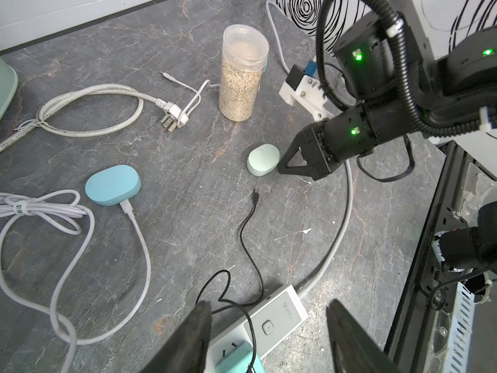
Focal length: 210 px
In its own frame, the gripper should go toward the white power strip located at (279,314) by 0.014m to the right and 0.160m down.
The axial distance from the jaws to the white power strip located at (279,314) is 0.104m.
